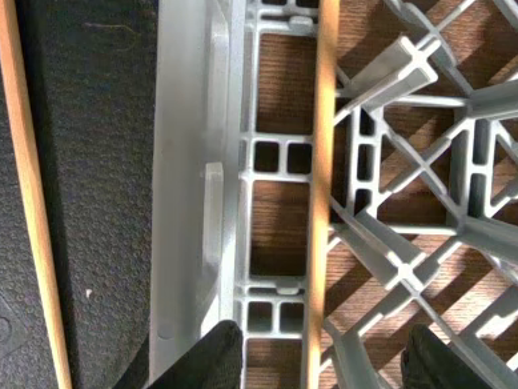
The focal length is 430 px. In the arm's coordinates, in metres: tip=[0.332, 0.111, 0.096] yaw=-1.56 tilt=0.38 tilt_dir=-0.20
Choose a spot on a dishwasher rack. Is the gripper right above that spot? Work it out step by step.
Dishwasher rack: at (193, 147)
Going straight down, the gripper lands at: (303, 263)
Gap right in the image ≈ -0.029 m
Gap up in the image ≈ 0.042 m
Image right, in the arm's axes = (cos(yaw), sin(yaw)) = (cos(-1.56), sin(-1.56)) = (0.011, -1.000)
Image up, in the arm's axes = (-sin(yaw), cos(yaw)) = (1.000, 0.011)
Move = gap right · image right + gap up · image up = -0.029 · (0.011, -1.000) + 0.042 · (1.000, 0.011) = (0.042, 0.029) m
Target = tip + move = (0.332, 0.111) + (0.042, 0.029) = (0.374, 0.140) m
Length of the move = √(0.042² + 0.029²) = 0.051 m
Lined up (within 0.02 m)? 0.051 ≥ 0.02, so no
